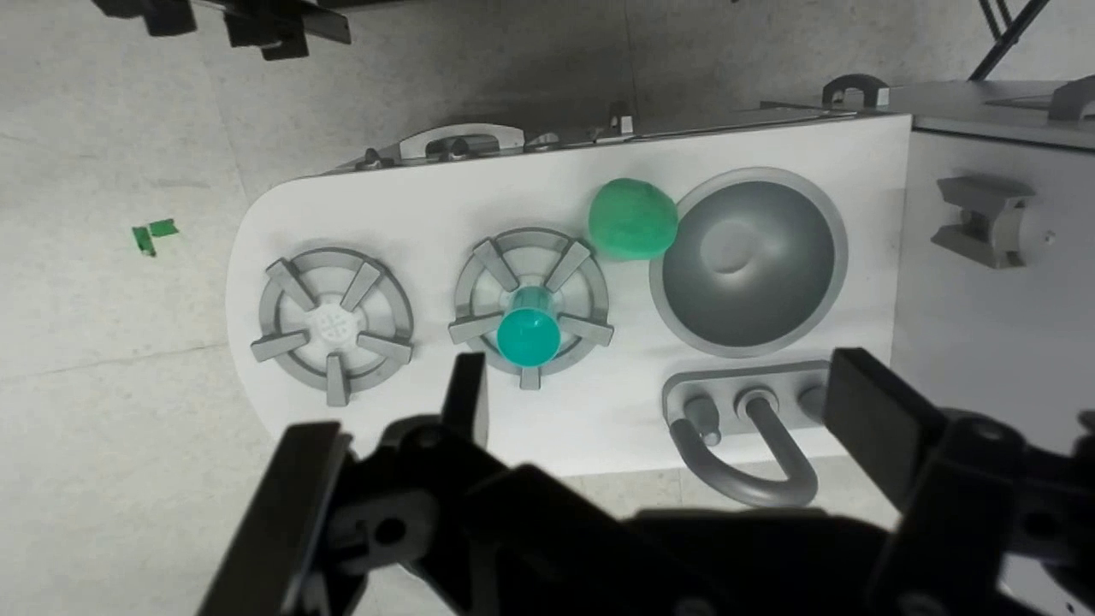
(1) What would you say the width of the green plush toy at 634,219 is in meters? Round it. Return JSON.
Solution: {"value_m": 0.07}
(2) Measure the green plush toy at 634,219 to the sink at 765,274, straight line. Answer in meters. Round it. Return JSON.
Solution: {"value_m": 0.14}
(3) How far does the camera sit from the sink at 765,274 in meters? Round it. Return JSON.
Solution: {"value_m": 0.55}
